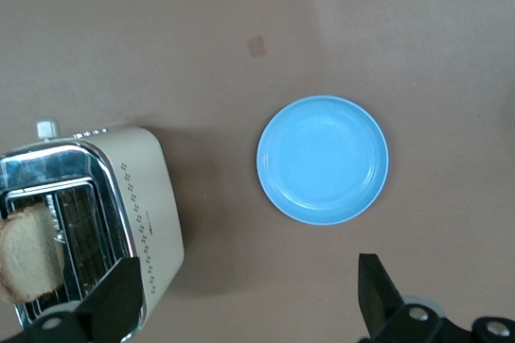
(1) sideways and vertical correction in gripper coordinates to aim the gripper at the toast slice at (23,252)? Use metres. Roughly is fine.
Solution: Aligning the claw with the toast slice at (23,252) in the end effector's frame takes 0.26 metres to the left and 0.10 metres down.
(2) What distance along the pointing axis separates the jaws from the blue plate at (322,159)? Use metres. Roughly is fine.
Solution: Along the tool axis, the blue plate sits beyond the tool tip by 0.40 metres.
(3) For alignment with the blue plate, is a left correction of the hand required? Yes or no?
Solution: No.
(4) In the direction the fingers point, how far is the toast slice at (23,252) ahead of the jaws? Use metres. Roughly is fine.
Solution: Moving straight along its axis, the tool tip reaches the level of the toast slice at (23,252) after 0.22 metres.
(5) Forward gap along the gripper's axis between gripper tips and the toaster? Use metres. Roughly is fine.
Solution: Measured along the approach axis, the fingertips are short of the toaster by 0.24 metres.
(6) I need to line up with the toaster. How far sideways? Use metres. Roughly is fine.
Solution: Measured sideways from the fingers, the position of the toaster is 0.18 metres to the left.
